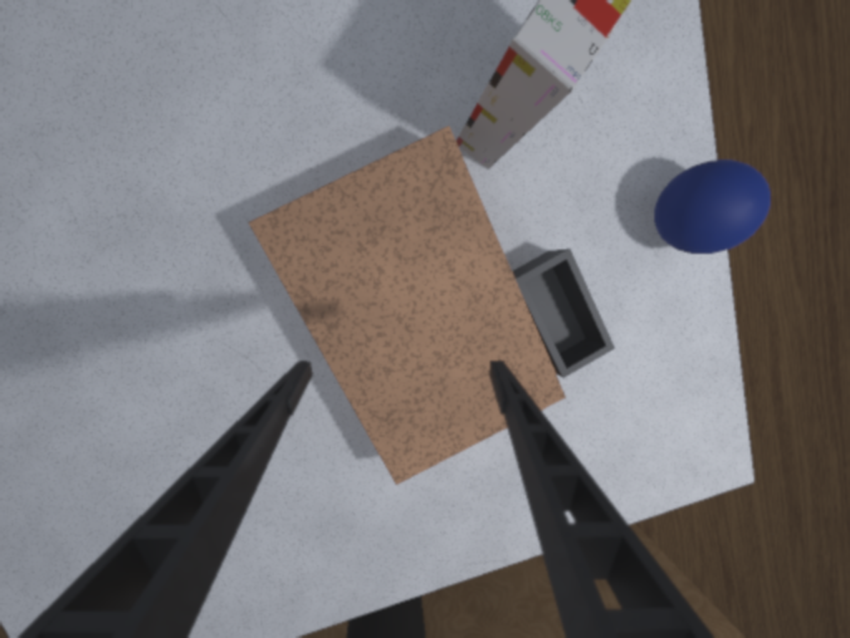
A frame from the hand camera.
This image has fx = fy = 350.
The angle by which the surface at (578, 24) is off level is 0 degrees.
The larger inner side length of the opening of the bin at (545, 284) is 3 inches.
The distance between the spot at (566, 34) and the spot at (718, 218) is 7 inches.
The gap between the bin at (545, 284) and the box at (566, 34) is 3 inches.
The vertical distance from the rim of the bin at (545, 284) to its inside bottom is 1 inch.
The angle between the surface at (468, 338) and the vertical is 90 degrees.
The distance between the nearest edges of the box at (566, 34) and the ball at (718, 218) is 5 inches.
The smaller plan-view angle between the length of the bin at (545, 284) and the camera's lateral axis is 61 degrees.
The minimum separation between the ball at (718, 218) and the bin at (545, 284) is 3 inches.
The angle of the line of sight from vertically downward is 11 degrees.
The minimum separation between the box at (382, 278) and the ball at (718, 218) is 5 inches.
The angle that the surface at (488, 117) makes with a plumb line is 0 degrees.
